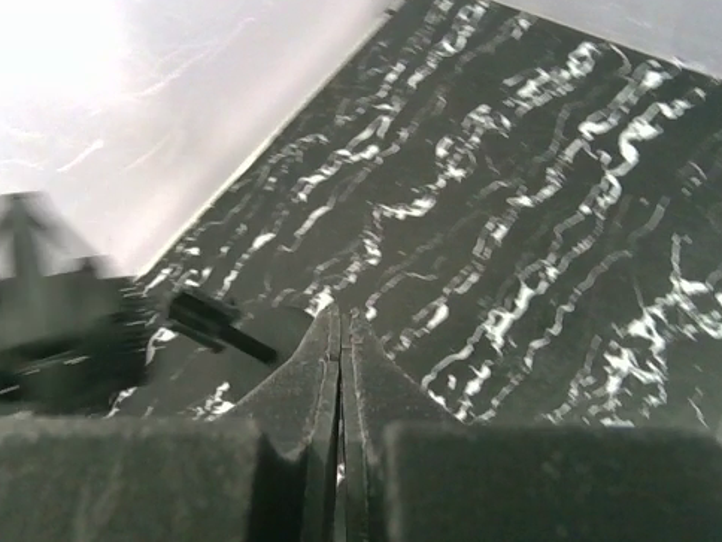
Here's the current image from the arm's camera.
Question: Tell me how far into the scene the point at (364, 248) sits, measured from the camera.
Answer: Depth: 24.5 inches.

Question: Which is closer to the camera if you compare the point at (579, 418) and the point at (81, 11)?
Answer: Looks like the point at (579, 418).

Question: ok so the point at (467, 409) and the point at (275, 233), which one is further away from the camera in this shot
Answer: Farther: the point at (275, 233)

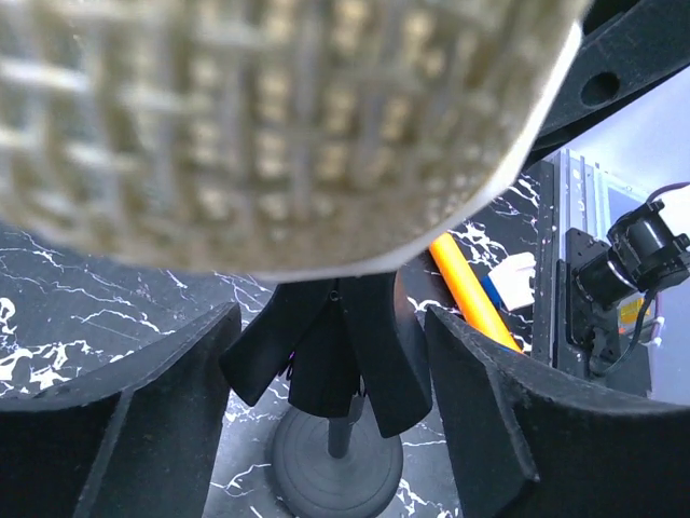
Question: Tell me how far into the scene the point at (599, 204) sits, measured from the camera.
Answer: Depth: 27.0 inches.

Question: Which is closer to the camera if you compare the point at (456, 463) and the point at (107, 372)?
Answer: Looks like the point at (107, 372).

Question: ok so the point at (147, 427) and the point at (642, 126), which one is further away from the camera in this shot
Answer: Farther: the point at (642, 126)

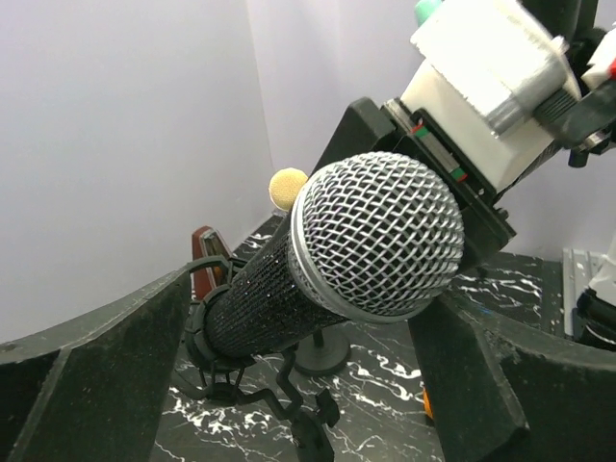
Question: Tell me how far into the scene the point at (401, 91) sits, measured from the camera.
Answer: Depth: 32.0 inches.

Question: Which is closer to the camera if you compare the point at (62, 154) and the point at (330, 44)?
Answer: Looks like the point at (62, 154).

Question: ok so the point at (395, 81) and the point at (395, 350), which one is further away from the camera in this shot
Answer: Farther: the point at (395, 81)

